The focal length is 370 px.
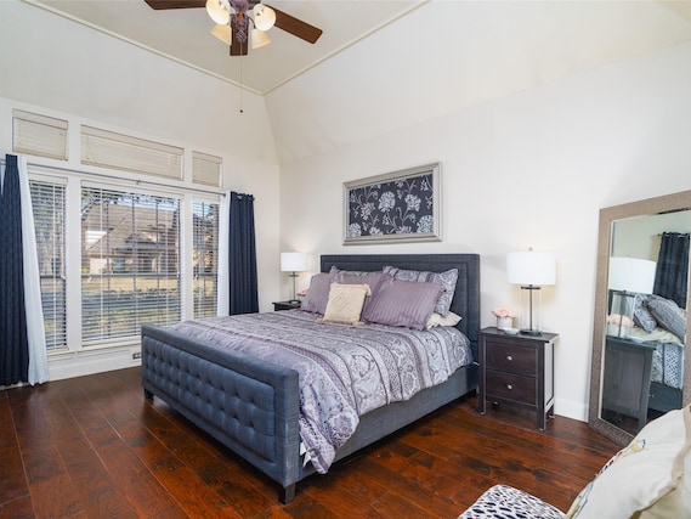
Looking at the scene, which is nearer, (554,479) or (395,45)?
(554,479)

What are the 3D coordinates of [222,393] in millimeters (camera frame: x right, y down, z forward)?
(-772, 840, 2343)

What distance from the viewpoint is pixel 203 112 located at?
15.3 feet

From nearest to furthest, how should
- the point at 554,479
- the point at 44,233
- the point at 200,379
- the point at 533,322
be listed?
the point at 554,479
the point at 200,379
the point at 533,322
the point at 44,233

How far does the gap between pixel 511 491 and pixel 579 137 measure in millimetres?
2767

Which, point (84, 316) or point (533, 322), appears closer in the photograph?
point (533, 322)

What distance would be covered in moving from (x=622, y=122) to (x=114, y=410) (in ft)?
15.2

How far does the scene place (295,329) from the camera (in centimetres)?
312

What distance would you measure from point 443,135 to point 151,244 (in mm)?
3684

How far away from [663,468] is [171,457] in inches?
99.8

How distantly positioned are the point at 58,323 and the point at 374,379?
142 inches

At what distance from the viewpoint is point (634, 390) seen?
2.55 meters

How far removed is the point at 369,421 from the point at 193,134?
13.7ft

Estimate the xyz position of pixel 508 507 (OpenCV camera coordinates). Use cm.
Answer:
(53, 81, 123)

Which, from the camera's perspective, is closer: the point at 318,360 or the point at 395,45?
the point at 318,360

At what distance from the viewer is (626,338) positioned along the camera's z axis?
8.71 feet

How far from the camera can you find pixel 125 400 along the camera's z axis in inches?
132

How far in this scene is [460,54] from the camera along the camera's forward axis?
331 cm

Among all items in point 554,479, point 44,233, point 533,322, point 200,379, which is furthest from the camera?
point 44,233

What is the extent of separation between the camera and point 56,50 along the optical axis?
3495mm

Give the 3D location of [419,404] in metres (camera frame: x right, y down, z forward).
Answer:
(0.56, 1.09, 2.82)

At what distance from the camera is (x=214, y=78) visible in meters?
4.39

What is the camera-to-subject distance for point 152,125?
4489 millimetres
